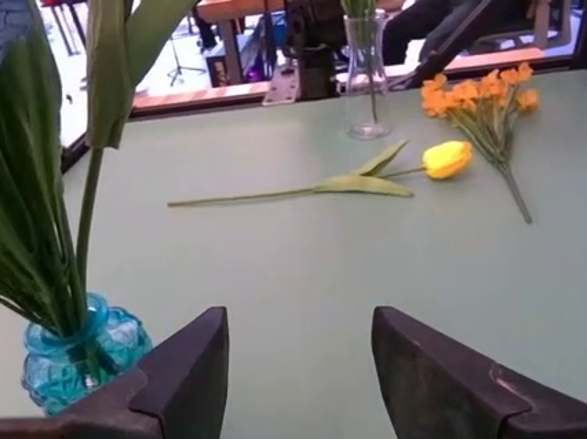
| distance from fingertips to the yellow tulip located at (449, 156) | 40 cm |
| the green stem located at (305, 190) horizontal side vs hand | Right |
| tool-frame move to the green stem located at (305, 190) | Right by 4 cm, down by 5 cm and forward by 38 cm |
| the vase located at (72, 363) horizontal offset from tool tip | Left by 9 cm |
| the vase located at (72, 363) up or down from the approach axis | Down |
